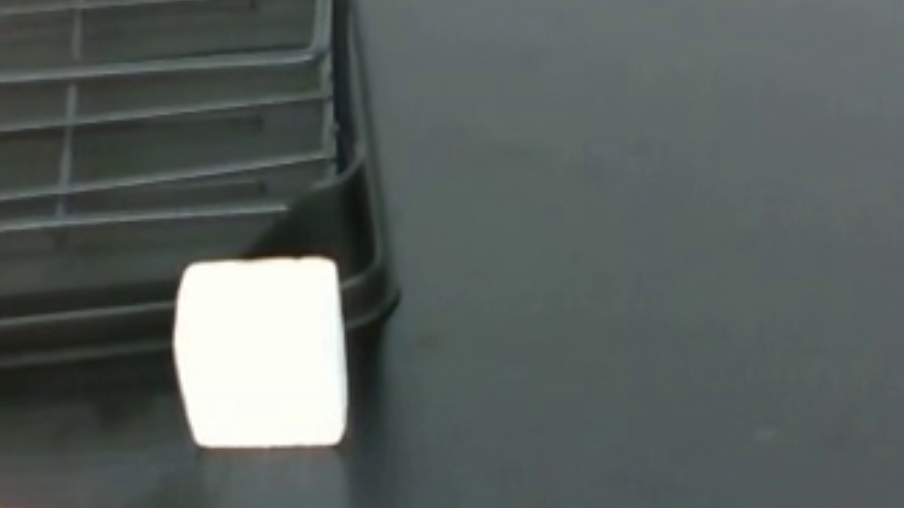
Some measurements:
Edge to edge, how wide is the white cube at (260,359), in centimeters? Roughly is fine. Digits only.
3
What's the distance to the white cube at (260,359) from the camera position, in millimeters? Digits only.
319
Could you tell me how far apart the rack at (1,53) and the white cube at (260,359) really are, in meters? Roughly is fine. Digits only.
0.15
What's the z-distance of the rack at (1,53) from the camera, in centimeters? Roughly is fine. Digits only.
42
